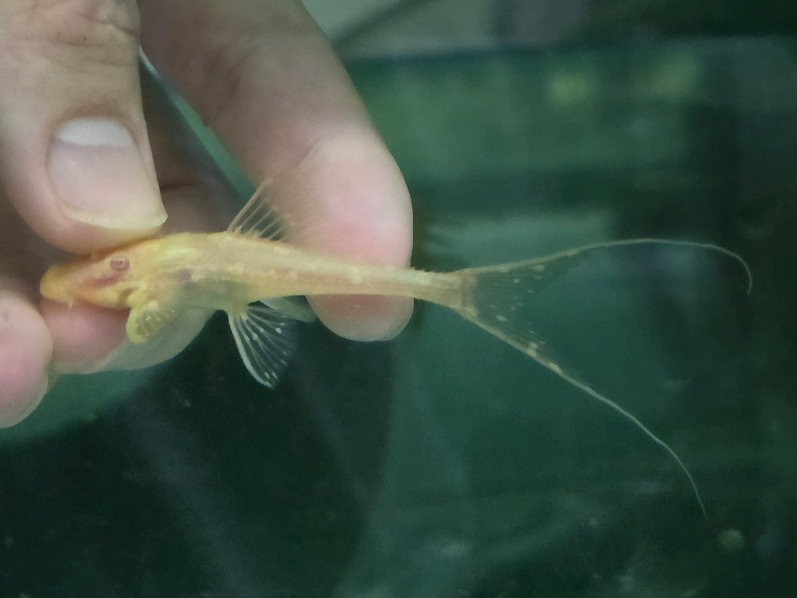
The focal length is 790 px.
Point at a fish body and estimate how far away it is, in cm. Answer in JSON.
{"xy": [299, 273], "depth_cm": 9.9}
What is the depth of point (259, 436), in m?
0.14
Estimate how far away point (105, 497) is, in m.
0.13
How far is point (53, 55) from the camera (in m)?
0.09
